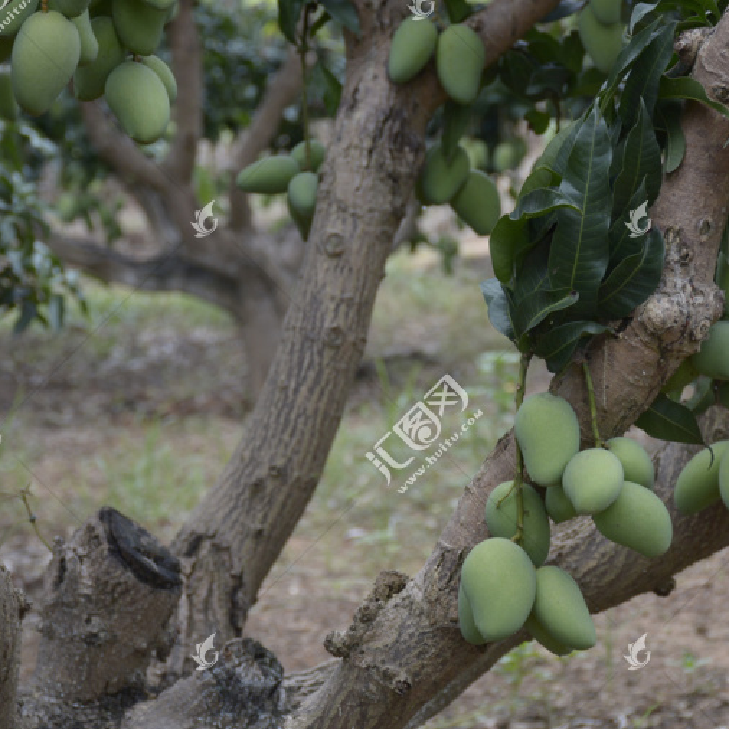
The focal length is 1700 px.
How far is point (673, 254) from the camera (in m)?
1.77
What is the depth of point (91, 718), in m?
2.34
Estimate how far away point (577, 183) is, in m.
1.74
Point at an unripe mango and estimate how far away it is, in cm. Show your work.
Position in the image: (499, 588)
Edges: (496, 539), (502, 638)
Span in pixels = √((502 - 496)² + (638 - 539)²) = 99 px
Physical span ≈ 10.0 cm
Distance = focal length × physical span / span in pixels = 1700 × 10.0 / 99 = 171.7 cm
